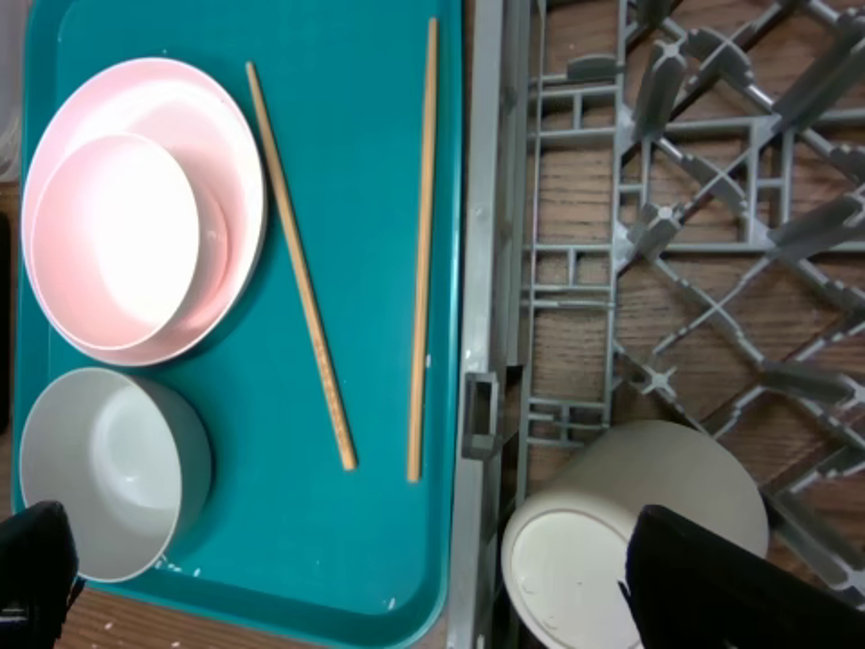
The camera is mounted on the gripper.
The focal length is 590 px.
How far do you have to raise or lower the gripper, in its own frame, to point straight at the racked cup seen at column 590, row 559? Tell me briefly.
Roughly 6.8 cm down.

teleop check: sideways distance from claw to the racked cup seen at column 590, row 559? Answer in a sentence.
My estimate is 7.3 cm right.

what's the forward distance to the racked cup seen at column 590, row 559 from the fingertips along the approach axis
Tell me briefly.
6.0 cm.

